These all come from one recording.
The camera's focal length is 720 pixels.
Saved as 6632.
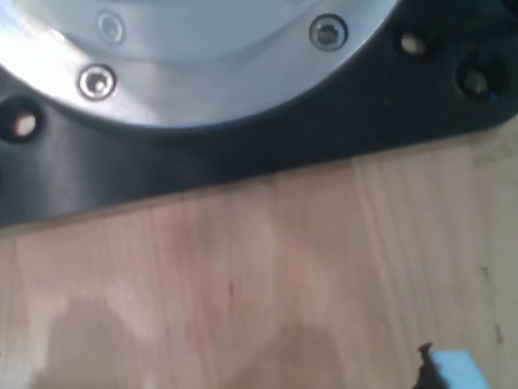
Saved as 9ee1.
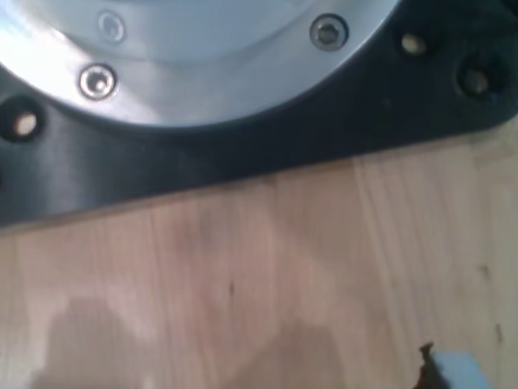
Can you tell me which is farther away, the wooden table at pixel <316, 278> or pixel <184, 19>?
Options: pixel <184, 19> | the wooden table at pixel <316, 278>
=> the wooden table at pixel <316, 278>
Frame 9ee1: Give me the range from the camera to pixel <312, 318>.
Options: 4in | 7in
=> 7in
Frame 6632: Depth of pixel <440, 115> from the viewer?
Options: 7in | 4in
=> 7in
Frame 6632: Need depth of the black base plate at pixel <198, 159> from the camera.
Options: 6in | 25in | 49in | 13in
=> 6in
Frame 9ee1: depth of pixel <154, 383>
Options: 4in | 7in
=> 7in
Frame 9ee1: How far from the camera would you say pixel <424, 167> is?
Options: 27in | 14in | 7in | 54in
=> 7in
